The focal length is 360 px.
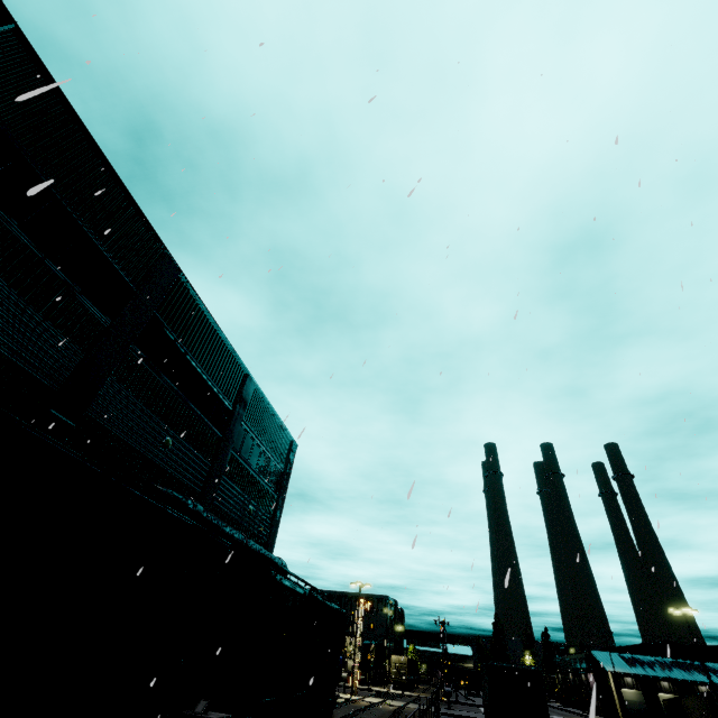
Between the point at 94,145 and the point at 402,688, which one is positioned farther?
the point at 402,688

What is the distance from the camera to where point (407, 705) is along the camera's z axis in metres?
36.0

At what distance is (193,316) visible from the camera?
648 inches

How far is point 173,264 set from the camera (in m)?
15.0

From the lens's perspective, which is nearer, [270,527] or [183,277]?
[183,277]

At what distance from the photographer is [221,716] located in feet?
29.8

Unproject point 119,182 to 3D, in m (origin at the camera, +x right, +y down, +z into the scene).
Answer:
(-8.43, -6.22, 12.63)

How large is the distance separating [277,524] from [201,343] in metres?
13.4

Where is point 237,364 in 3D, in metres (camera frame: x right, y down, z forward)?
(-6.75, 0.28, 19.92)

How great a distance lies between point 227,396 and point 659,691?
80.8 m

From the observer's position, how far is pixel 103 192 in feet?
40.0

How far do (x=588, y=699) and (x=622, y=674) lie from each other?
9.62 m

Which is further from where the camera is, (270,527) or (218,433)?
(270,527)

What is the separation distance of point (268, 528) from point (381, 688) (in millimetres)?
57431

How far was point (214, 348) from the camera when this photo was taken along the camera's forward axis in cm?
1795

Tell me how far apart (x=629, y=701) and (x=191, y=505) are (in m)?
79.1

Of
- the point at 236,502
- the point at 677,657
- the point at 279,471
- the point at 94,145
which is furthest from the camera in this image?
the point at 677,657

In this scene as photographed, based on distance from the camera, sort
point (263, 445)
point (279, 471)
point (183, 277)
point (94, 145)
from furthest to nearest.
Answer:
1. point (279, 471)
2. point (263, 445)
3. point (183, 277)
4. point (94, 145)

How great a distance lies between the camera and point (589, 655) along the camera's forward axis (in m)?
59.3

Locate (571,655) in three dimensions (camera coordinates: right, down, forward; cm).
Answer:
(4071, 5683, 6875)

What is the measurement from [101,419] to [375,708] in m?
33.9

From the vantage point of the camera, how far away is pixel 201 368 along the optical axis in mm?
16844

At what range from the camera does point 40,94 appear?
1034cm
